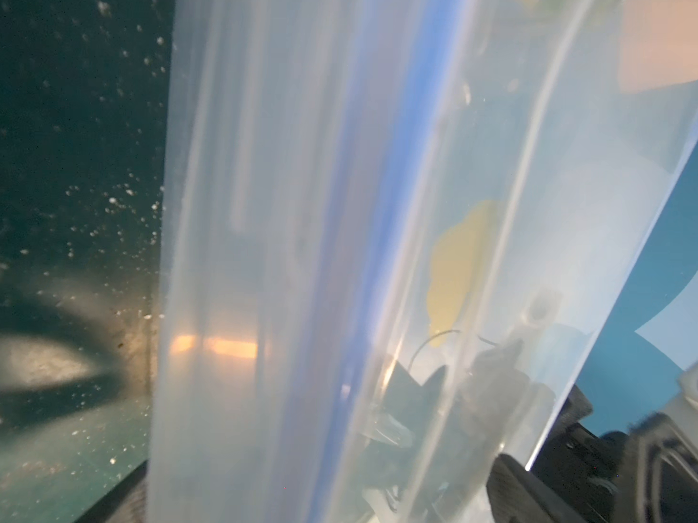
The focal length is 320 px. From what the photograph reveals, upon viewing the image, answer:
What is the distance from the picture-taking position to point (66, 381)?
0.282 feet

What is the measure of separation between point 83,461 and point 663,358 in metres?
0.65

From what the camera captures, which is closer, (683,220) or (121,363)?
(121,363)

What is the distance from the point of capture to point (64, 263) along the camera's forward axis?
7.7 cm

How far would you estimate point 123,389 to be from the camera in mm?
97

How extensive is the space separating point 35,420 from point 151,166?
0.08 metres

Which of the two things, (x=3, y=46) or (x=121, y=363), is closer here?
(x=3, y=46)

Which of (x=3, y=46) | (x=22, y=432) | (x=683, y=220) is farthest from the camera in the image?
(x=683, y=220)

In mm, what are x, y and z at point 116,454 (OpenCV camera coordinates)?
(-81, 63, 103)

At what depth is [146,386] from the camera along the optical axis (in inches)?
4.01

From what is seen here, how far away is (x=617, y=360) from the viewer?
505 millimetres

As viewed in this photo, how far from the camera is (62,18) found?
2.56 inches

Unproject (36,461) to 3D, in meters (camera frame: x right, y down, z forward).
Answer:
(-0.094, 0.057, 0.087)

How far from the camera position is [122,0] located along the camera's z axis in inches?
2.77

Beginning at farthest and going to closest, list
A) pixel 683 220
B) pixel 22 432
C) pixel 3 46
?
pixel 683 220 > pixel 22 432 > pixel 3 46

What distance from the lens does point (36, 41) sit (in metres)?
0.06

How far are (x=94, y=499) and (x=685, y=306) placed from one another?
0.65m

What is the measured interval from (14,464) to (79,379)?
0.03m

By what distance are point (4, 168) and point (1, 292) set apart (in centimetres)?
2.8

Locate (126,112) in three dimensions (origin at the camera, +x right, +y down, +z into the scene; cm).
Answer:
(-5.5, -3.4, 7.6)

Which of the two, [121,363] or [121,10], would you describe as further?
[121,363]

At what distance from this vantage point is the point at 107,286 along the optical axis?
3.36 inches

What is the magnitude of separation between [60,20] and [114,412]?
0.10m
